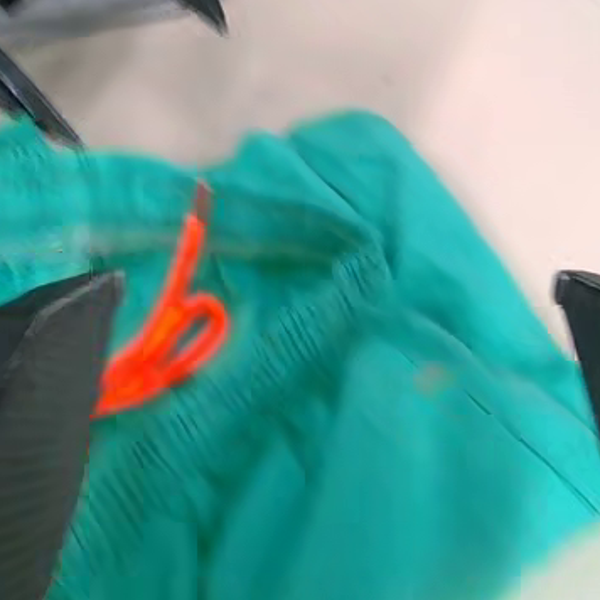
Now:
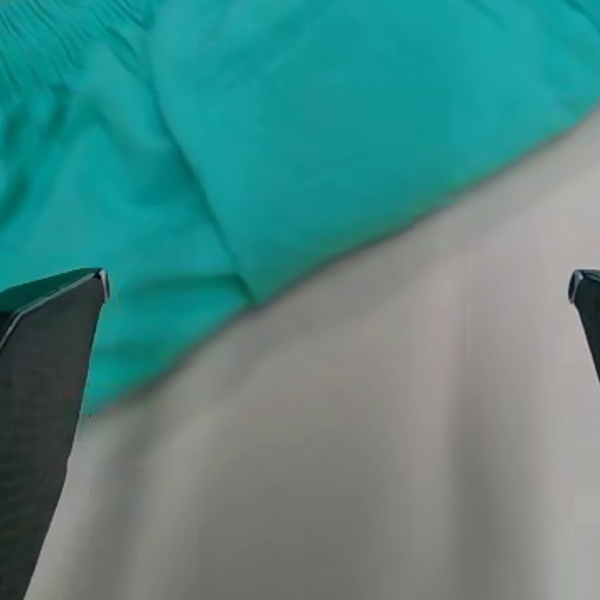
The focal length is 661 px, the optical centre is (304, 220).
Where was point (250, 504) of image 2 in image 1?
out of view
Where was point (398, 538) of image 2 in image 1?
out of view
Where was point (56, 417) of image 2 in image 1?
on the gripper
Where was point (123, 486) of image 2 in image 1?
out of view
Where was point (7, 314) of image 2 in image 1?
on the gripper
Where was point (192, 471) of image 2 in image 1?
out of view
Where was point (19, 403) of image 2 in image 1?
on the gripper
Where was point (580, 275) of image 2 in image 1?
on the gripper
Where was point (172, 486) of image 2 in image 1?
out of view
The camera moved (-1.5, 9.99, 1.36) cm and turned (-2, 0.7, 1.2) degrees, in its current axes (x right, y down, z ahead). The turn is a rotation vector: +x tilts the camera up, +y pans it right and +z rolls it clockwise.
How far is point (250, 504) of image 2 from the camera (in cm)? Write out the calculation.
Same point in image 1: out of view, so can't triangulate
Estimated depth ≈ 15.8 cm
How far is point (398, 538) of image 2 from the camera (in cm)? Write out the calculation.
Same point in image 1: out of view, so can't triangulate
Estimated depth ≈ 14.8 cm
